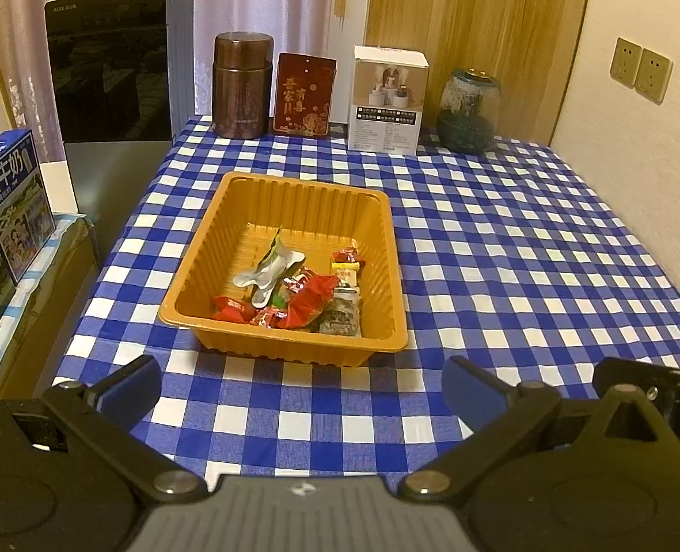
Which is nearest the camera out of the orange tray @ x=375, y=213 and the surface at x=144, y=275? the surface at x=144, y=275
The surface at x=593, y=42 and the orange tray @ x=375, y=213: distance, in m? about 0.724m
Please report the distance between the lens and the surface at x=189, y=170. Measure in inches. about 26.1in
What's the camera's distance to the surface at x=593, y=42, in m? about 0.742m
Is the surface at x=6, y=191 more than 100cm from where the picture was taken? no
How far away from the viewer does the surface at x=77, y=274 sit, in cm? about 99.4cm
